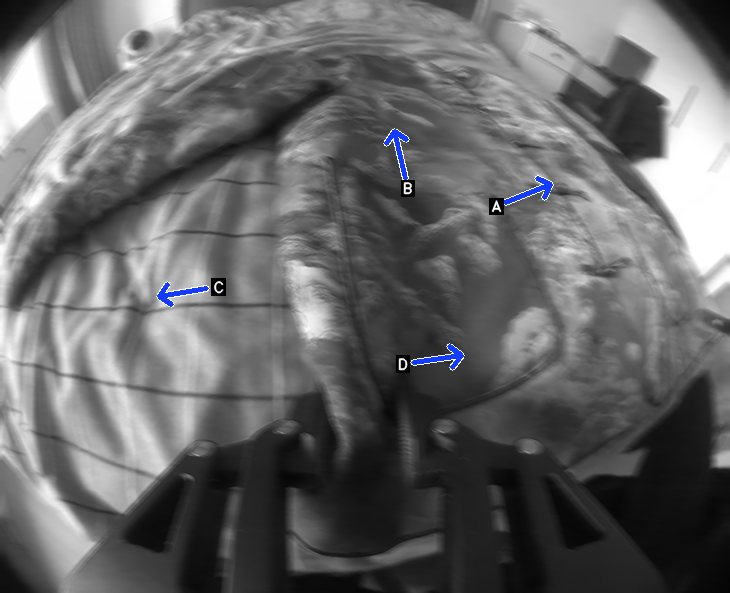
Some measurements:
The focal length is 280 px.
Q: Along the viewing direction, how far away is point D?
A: 131 millimeters
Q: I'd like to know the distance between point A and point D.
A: 228 millimeters
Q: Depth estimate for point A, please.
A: 227 millimeters
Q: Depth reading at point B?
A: 225 millimeters
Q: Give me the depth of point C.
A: 152 millimeters
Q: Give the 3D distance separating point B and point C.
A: 238 millimeters
